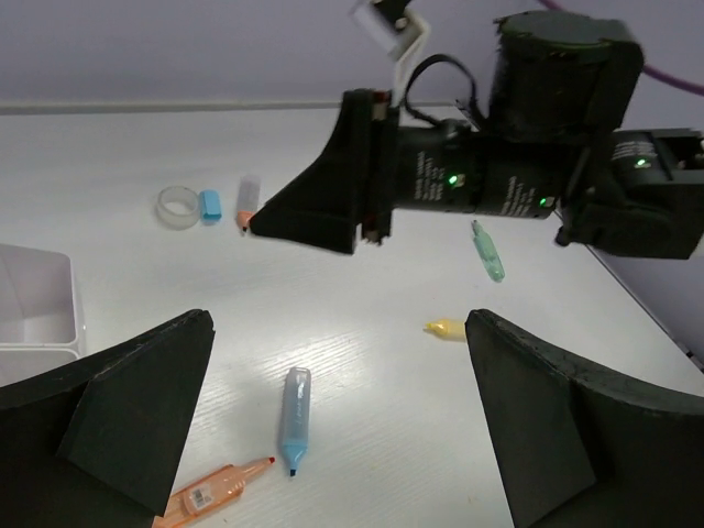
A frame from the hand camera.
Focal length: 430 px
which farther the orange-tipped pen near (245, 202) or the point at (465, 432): The orange-tipped pen near (245, 202).
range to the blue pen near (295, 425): 405 mm.
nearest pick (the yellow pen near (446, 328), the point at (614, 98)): The point at (614, 98).
